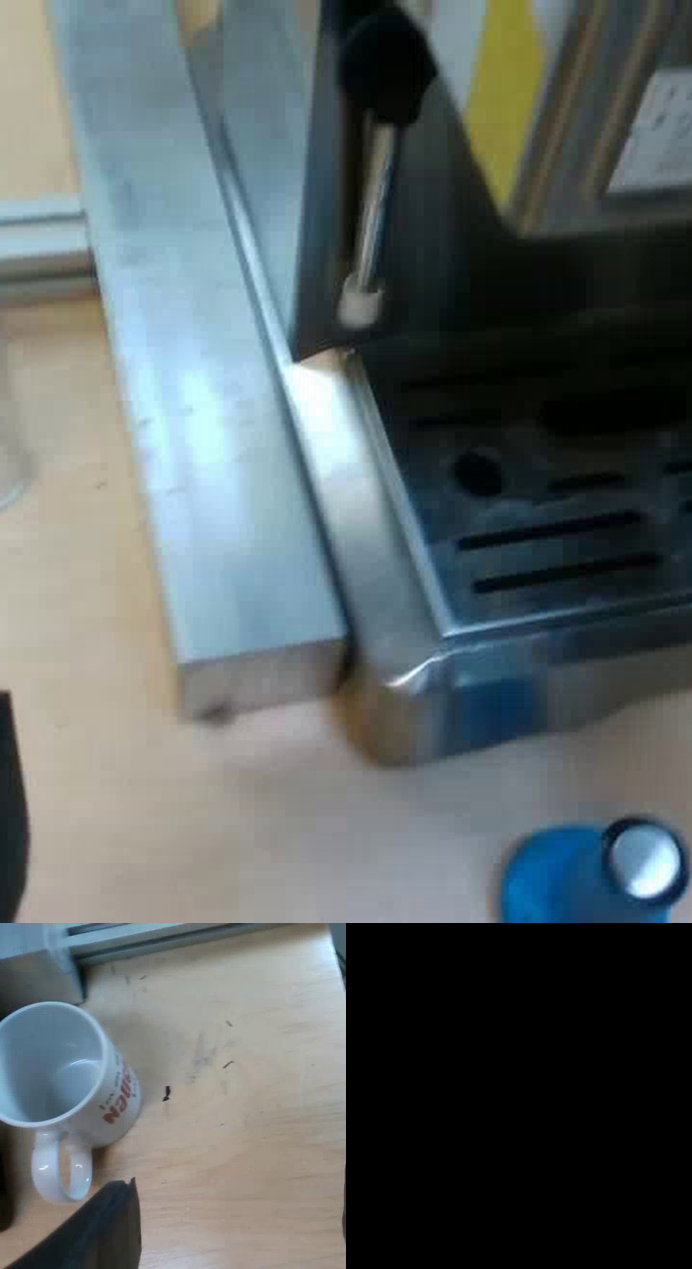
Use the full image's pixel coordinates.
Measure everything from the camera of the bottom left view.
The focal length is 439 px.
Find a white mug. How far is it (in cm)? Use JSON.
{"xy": [57, 1078], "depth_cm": 35.2}
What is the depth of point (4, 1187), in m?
0.346
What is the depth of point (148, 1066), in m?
0.368
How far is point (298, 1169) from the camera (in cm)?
34.1
